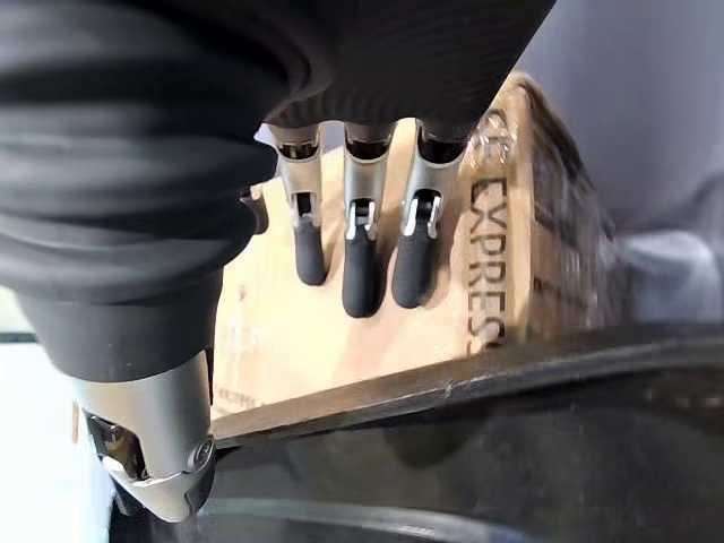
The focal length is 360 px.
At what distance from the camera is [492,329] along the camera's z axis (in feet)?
0.44

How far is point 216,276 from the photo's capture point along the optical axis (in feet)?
0.22

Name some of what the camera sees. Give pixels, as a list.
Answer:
- printed cardboard box (295, 328)

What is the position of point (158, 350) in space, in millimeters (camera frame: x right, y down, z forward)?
(-34, 11, 64)

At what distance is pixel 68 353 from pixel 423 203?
109 millimetres

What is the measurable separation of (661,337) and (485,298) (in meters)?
0.06

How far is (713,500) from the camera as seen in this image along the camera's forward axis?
89 millimetres

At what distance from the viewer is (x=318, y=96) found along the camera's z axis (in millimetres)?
74

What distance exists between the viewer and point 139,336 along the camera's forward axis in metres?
0.06

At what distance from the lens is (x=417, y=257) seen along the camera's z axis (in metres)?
0.14

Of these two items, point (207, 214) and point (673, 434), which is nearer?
point (207, 214)

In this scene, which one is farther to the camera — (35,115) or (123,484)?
(123,484)

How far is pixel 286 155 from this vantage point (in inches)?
4.93

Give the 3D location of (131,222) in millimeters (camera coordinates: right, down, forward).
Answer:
(-29, -9, 49)

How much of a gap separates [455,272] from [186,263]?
0.11m

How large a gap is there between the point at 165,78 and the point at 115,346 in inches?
1.71

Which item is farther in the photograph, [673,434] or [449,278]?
[449,278]

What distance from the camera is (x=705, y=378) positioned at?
0.09 meters
